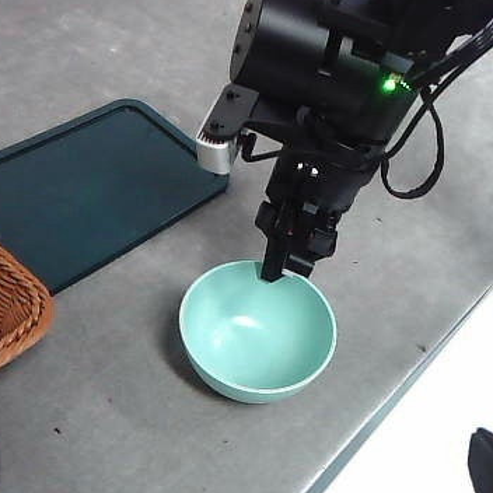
[request] will need to grip the mint-teal bowl, how wide is it
Measure in centimeters. Number only.
[reply] 12.3
[request] distance from camera to the mint-teal bowl, in centimeters? Number only.
[reply] 53.4
